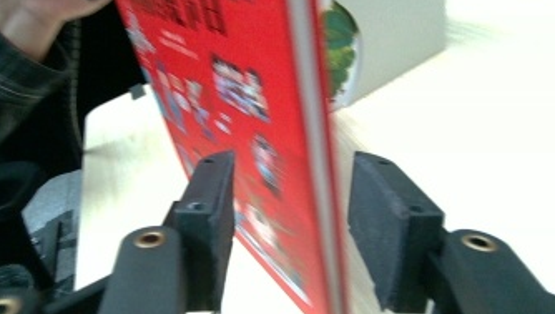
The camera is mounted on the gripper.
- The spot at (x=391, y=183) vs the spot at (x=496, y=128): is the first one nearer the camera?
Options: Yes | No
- Yes
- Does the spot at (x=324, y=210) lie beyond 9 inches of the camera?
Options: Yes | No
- No
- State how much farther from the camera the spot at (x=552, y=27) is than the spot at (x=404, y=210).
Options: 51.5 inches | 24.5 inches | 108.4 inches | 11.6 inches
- 11.6 inches
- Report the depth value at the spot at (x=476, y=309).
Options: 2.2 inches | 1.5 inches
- 2.2 inches
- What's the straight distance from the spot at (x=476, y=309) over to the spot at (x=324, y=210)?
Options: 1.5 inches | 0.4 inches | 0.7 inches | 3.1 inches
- 3.1 inches
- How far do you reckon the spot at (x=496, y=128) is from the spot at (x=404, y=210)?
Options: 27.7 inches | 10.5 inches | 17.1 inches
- 10.5 inches
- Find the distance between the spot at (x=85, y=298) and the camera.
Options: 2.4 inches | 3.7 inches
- 2.4 inches
